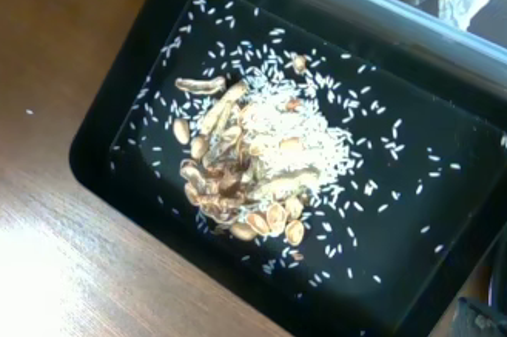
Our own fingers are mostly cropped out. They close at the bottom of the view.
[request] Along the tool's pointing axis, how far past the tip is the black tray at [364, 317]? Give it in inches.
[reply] Approximately 7.3 in.
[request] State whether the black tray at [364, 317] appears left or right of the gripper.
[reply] Right.
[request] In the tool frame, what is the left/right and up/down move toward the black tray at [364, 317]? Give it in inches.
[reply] Right by 4.2 in / down by 7.1 in.
